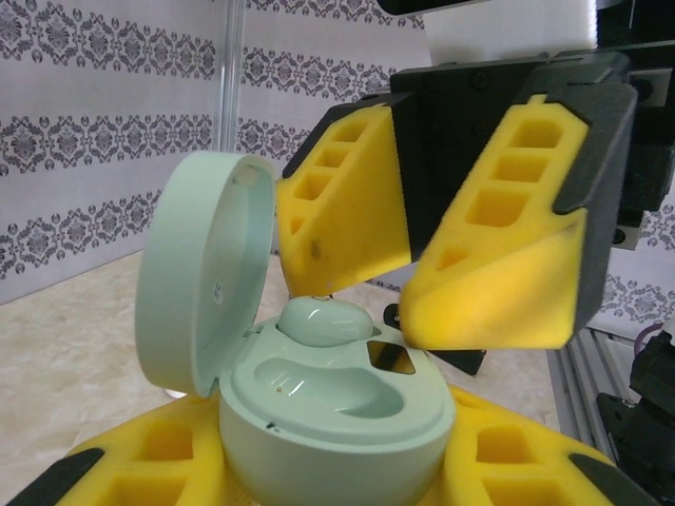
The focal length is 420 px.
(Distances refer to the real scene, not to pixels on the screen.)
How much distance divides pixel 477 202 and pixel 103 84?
2.195ft

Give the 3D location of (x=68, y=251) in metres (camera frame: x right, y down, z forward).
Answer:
(-0.393, -0.008, 0.616)

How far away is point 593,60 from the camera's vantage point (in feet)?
0.34

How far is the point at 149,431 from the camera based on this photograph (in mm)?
67

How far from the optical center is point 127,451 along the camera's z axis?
6.1 centimetres

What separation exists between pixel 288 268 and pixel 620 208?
0.328ft

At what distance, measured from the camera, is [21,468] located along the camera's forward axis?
13.50 inches

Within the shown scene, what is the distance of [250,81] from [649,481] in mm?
857

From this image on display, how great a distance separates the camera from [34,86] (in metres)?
0.51

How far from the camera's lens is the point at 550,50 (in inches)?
4.92

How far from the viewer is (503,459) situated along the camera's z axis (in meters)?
0.07

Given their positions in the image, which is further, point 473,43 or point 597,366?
point 597,366

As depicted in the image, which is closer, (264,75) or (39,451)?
(39,451)

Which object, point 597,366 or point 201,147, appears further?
point 201,147

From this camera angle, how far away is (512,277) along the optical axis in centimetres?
8.0

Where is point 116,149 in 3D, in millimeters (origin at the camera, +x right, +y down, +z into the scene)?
(-338, -170, 650)

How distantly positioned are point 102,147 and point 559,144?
0.68 meters

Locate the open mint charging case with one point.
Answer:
(338,406)
